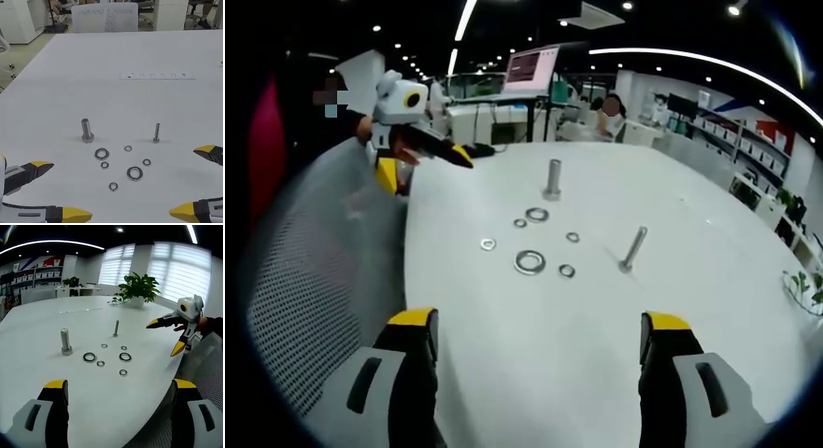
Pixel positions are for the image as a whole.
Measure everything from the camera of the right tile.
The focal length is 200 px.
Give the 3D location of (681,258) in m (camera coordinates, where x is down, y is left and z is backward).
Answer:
(0.047, -0.225, -0.233)

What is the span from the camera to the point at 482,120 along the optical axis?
178.9 centimetres

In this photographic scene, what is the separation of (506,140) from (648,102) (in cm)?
351.3

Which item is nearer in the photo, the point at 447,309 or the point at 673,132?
the point at 447,309

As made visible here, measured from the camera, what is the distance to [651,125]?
3230mm

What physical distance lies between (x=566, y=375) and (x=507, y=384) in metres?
0.047

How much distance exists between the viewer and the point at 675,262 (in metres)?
0.227

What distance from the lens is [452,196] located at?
1.077 ft

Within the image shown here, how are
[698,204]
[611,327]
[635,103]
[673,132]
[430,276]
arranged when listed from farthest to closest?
[635,103]
[673,132]
[698,204]
[430,276]
[611,327]

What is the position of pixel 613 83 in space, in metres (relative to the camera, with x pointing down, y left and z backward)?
(-3.576, -2.014, -3.619)

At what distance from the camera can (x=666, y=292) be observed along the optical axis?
18.7 centimetres

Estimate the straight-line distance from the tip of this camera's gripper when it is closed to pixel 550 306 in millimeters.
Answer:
54

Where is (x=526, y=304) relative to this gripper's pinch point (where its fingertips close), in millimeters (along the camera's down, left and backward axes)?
(10, 9, -51)

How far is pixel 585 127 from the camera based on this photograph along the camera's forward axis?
82.25 inches

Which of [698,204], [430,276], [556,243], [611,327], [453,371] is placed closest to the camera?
[453,371]

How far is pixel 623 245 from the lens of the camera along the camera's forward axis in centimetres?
25.3

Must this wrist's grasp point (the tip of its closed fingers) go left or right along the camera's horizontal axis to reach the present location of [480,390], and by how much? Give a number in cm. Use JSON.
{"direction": "left", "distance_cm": 4.3}

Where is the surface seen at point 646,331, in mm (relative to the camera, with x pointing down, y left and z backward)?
(50, -55, -74)

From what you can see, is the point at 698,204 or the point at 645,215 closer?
the point at 645,215

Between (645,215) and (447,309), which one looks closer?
(447,309)

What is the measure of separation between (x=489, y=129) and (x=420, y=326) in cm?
214.9

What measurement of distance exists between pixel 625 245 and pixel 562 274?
0.111 meters

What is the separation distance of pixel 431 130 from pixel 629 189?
42.1cm

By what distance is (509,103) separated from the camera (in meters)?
0.643

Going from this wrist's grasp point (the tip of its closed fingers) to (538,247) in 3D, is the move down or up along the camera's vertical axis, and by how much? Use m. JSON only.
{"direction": "up", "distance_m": 0.039}

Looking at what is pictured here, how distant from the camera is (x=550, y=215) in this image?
299 millimetres

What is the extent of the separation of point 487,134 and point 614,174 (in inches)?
71.05
